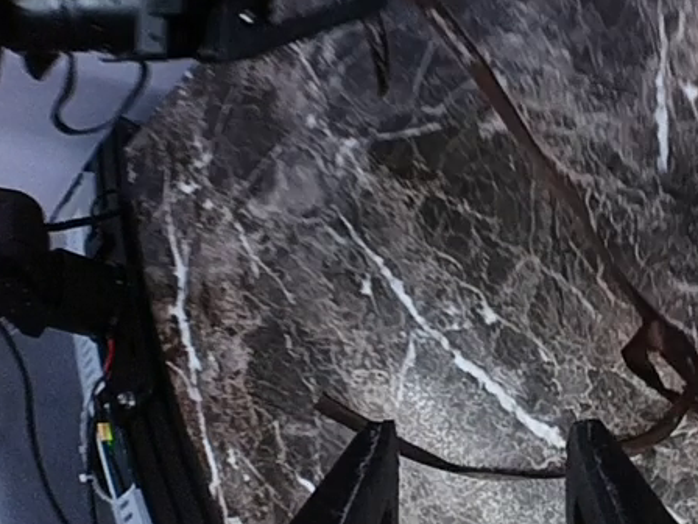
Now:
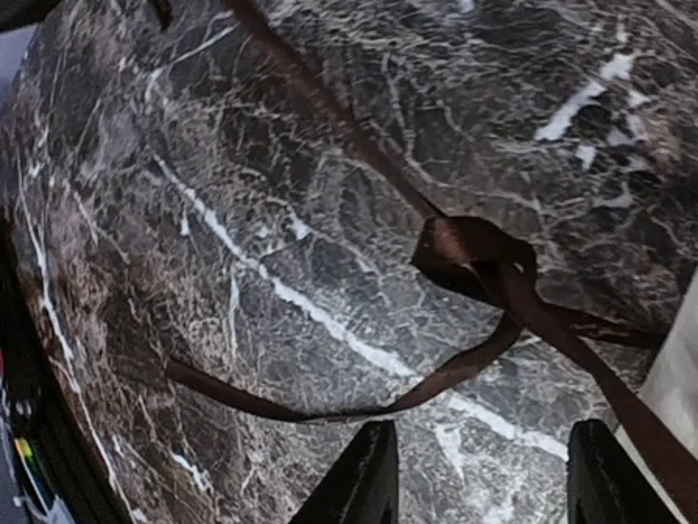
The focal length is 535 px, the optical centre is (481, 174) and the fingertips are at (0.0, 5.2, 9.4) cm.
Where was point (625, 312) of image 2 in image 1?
out of view
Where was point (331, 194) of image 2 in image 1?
[524, 293]
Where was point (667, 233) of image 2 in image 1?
out of view
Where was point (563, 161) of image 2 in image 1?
out of view
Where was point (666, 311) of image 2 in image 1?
out of view
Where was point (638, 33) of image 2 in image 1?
out of view
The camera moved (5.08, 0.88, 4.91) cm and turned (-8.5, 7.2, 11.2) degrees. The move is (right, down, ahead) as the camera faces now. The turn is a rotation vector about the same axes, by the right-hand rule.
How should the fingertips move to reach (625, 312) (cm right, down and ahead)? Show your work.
In image 1: out of view, so can't triangulate
Depth by eye ≈ 14.9 cm
Right of the camera ≈ 4.2 cm
Down from the camera ≈ 4.0 cm
From the fingertips = (right, down, depth) − fingertips = (4.2, 4.0, 14.9) − (0.0, 5.2, 9.4) = (4.2, -1.2, 5.5) cm
If I closed now, would that point be between the fingertips? no
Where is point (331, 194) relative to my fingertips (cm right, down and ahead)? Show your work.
In image 1: (524, 293)
Lens distortion: small
With the camera's turn undone = (524, 293) rotated by (8.5, -7.2, -11.2) degrees = (471, 208)
Parallax in x = 471 − 331 = 140 px
Pixels from centre = 471 − 481 = -10 px
Depth = (focal length × move right − pixels from centre × move ahead) / parallax = (535 × 5.08 − (-10) × 4.91) / 140 = (2717.8 − (-49.1)) / 140 = 2766.9 / 140 = 19.8 cm
Right of the camera ≈ -5.7 cm
Down from the camera ≈ 0.8 cm
From the fingertips = (right, down, depth) − fingertips = (-5.7, 0.8, 19.8) − (0.0, 5.2, 9.4) = (-5.7, -4.4, 10.4) cm
If I closed now, would that point be between the fingertips? no
